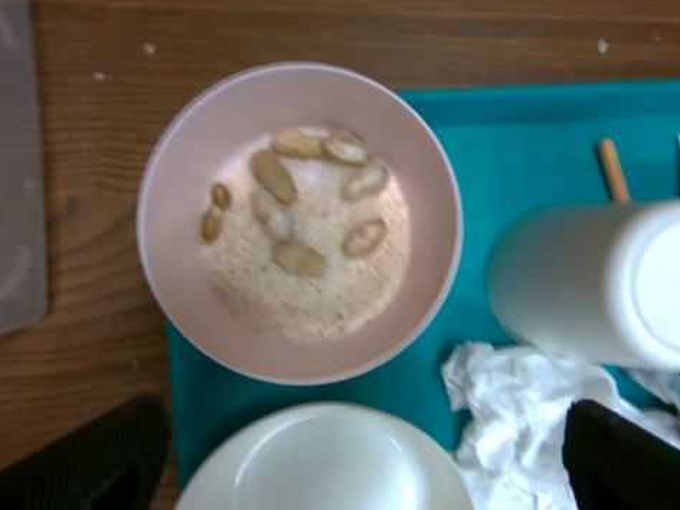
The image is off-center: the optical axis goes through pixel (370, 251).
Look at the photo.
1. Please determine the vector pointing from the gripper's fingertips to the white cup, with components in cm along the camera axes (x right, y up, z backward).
(8.4, 2.3, -5.3)
